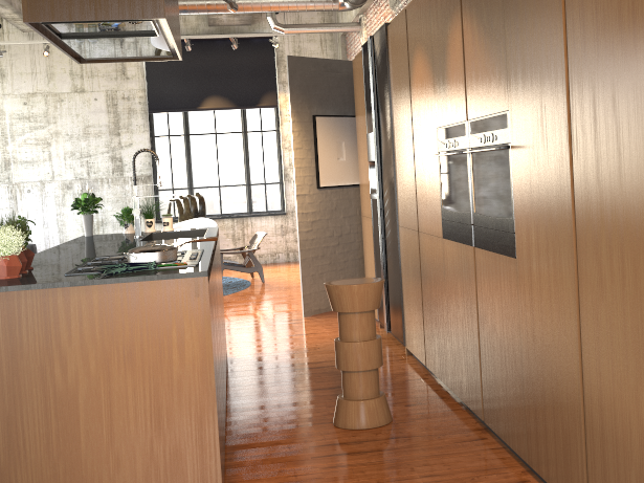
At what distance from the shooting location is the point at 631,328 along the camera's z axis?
3.50 meters

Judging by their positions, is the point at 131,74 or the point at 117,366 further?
the point at 131,74

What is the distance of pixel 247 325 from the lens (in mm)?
10908

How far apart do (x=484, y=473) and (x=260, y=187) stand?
13741 mm

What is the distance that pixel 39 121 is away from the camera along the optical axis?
1791 cm

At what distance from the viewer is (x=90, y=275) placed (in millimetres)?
4841

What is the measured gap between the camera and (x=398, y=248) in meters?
8.45

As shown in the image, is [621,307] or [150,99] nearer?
[621,307]

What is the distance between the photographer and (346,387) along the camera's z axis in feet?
20.6

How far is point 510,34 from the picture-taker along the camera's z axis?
15.5 feet

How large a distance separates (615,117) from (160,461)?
8.99 feet

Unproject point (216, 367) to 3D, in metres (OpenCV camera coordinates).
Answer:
(-0.56, 0.67, 5.06)

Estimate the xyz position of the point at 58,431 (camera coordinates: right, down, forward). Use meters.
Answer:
(-1.27, 0.91, 4.62)

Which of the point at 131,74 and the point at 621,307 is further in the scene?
the point at 131,74

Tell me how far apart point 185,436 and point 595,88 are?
2.58 metres

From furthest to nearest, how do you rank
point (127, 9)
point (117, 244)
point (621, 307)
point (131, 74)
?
point (131, 74)
point (117, 244)
point (127, 9)
point (621, 307)

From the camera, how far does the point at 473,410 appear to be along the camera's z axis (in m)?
6.11

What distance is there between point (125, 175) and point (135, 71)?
6.53 feet

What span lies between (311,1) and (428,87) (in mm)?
7733

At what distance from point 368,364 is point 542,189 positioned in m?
2.21

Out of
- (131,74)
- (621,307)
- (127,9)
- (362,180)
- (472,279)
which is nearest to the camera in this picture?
(621,307)

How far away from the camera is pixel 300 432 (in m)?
6.24

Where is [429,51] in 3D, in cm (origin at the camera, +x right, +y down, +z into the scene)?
(78, -137, 665)
